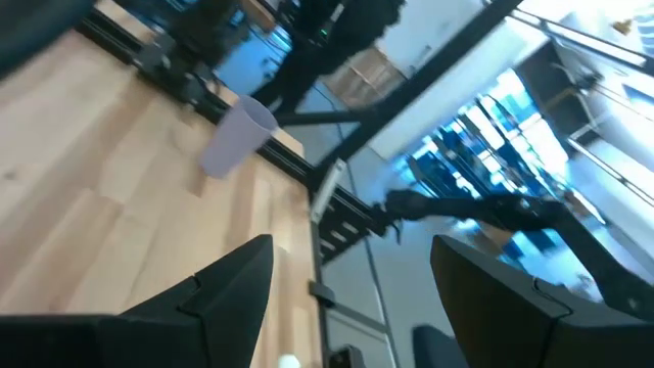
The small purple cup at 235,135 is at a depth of 0.51 m.
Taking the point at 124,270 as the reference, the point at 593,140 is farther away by 4.43 m.
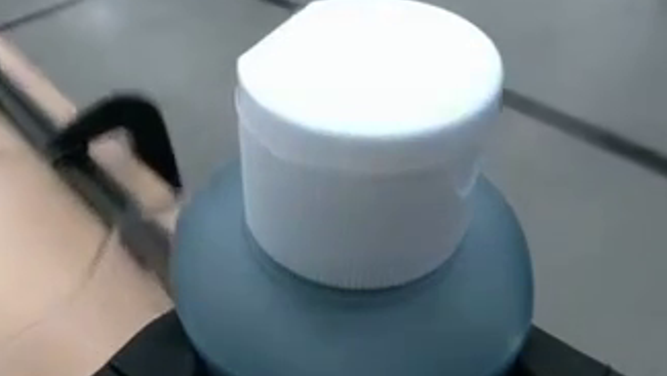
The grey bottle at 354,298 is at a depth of 0.07 m.
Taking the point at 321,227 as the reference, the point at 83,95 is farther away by 2.17 m.
